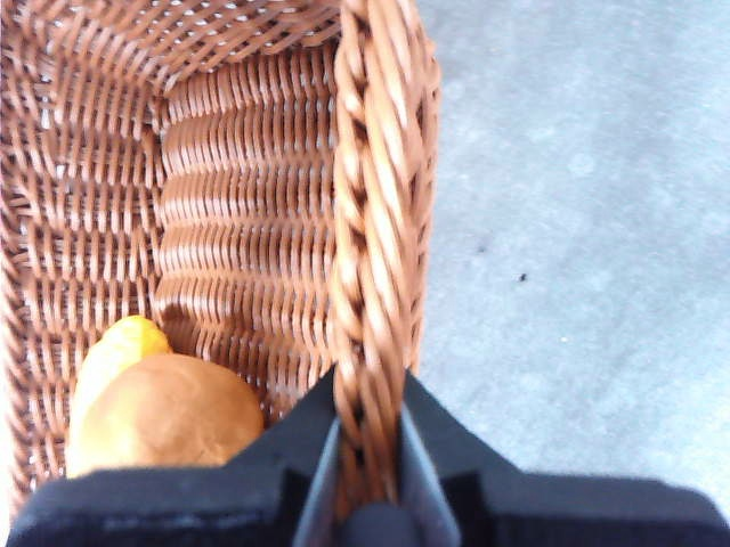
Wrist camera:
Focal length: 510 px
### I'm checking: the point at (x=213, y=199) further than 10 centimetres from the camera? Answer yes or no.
Yes

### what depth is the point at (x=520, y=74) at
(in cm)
25.4 centimetres

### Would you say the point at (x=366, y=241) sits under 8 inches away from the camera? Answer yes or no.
Yes

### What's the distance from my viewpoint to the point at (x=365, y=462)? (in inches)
3.8 inches

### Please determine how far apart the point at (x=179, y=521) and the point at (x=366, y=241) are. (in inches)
2.3 inches

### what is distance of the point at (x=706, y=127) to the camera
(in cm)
22.7 centimetres

